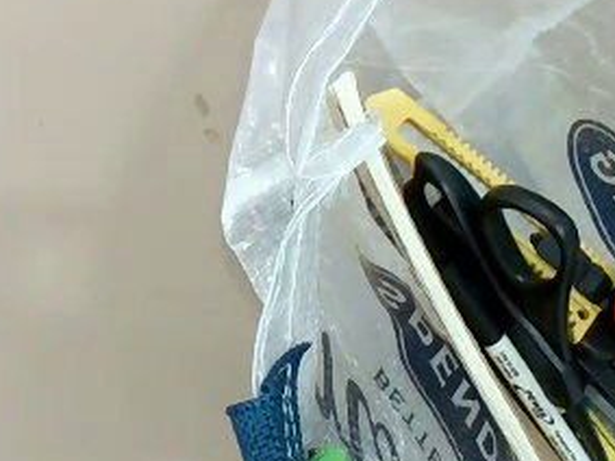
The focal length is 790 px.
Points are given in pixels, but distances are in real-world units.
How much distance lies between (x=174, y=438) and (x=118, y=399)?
0.03 metres

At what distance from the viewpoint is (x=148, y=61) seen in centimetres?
34.9

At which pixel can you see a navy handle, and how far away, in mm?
[272, 459], 121 mm

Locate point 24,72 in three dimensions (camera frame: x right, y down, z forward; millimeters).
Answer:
(-129, -73, 342)

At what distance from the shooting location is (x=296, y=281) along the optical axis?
0.13 metres

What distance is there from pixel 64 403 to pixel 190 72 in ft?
0.52

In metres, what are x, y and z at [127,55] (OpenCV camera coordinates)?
(-0.082, -0.080, 0.348)

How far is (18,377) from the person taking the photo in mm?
337

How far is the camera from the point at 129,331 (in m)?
0.34

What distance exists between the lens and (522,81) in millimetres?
321

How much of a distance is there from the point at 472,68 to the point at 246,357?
16.0 cm

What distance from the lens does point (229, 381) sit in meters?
0.35

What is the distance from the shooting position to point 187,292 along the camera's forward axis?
348 millimetres

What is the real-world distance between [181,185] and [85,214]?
45mm

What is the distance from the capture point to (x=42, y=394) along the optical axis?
1.109 feet
